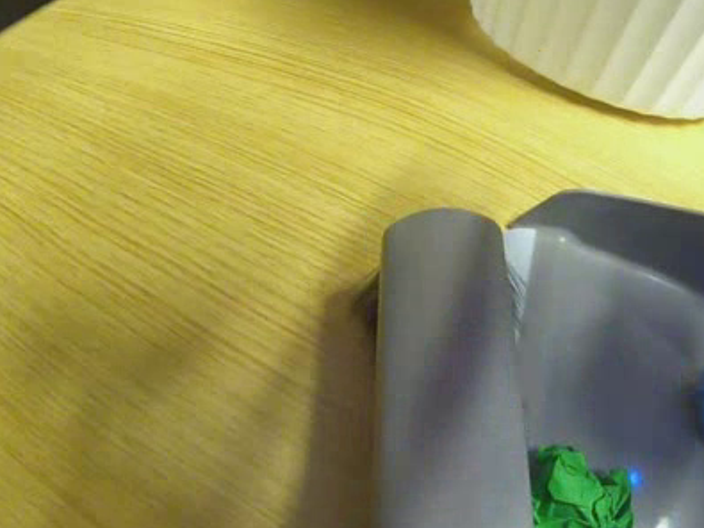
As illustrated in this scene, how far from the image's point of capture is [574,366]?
20.6 centimetres

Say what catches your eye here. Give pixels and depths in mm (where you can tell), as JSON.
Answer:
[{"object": "small broom", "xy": [450, 459], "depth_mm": 120}, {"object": "desktop", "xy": [61, 298]}]

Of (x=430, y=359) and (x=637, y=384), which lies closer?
(x=430, y=359)

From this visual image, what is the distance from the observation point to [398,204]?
262mm

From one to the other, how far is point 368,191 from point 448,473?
0.175 m

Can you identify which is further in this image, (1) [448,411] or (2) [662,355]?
(2) [662,355]

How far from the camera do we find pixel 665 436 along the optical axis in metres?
0.189

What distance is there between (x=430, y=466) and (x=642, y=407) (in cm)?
12.4

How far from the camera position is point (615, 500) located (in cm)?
15.8

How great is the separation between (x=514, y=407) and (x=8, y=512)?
19.6 centimetres

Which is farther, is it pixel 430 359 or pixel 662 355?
pixel 662 355

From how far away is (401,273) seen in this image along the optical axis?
0.556 feet

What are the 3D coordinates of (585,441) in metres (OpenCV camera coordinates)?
(0.086, 0.073, 0.188)

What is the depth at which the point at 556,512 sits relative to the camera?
15.4 centimetres

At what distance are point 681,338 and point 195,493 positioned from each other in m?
0.207

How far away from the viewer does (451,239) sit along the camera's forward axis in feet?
0.566

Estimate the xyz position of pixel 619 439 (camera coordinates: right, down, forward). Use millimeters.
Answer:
(101, 74, 189)

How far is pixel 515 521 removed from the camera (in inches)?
4.35
